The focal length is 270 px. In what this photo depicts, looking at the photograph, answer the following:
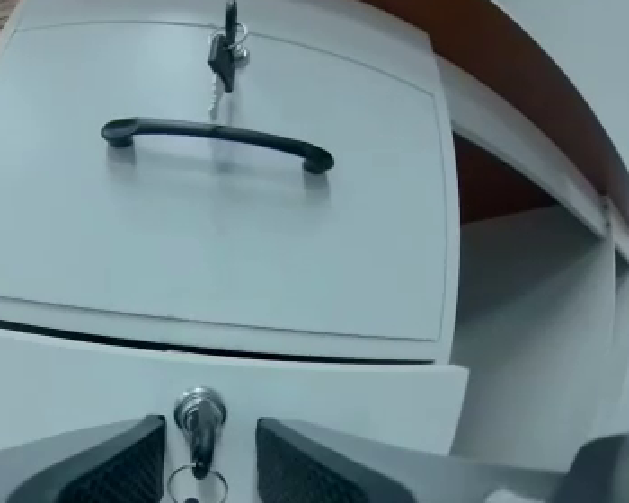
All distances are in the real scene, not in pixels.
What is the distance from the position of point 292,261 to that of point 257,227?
24mm

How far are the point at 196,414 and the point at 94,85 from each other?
17.8 cm

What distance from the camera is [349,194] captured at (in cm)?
15.8

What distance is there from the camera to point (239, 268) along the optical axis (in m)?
0.13

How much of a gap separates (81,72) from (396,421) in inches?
10.28

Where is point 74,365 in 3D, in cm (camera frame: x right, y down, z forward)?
(-9.6, 4.7, 7.6)

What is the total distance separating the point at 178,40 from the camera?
0.424 feet

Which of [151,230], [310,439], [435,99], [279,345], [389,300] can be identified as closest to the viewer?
[310,439]

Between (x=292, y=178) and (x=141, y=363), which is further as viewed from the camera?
(x=292, y=178)

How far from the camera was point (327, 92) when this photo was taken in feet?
0.54

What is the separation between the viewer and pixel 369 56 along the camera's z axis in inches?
7.32

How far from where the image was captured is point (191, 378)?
0.317 ft

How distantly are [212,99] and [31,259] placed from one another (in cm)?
12.4

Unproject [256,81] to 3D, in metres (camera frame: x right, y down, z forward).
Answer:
(-0.027, -0.098, 0.145)

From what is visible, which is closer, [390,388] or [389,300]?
[390,388]

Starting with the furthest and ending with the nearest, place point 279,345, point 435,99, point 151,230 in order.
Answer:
point 435,99, point 279,345, point 151,230

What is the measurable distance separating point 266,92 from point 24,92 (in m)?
0.14

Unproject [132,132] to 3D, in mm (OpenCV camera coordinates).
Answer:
(-78, -58, 101)

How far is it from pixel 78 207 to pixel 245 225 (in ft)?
0.27

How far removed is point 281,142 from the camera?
12.7cm

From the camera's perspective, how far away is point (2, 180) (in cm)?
7.8

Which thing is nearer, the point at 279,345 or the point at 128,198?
the point at 128,198

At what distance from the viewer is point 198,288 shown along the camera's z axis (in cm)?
11.7
